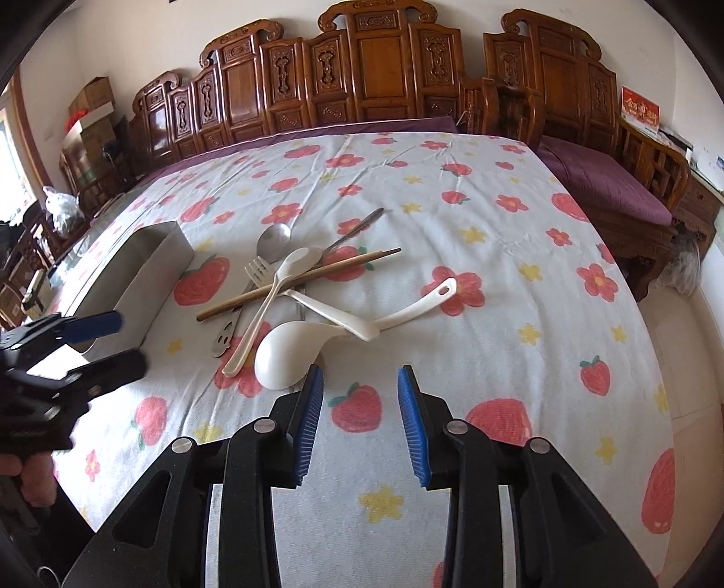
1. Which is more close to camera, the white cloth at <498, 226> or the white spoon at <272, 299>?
white spoon
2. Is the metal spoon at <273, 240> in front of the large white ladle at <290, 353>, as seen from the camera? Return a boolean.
false
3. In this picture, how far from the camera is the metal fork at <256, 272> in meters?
0.274
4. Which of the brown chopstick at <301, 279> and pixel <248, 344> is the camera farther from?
brown chopstick at <301, 279>
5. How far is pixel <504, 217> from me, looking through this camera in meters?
0.290
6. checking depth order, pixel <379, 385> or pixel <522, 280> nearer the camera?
pixel <379, 385>
